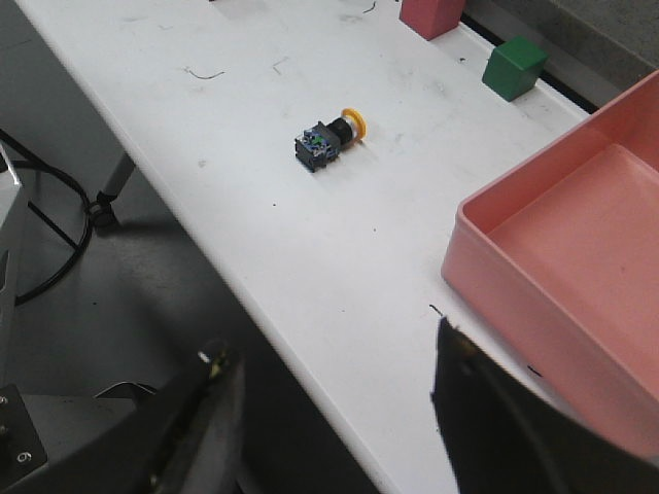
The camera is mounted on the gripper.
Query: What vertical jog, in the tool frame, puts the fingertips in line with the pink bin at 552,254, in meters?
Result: down by 0.123 m
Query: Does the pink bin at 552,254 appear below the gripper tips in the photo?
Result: no
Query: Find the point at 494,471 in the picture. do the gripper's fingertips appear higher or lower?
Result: higher
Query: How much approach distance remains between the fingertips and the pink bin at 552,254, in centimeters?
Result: 36.6 cm
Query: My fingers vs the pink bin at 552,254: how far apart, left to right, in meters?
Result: right by 0.216 m
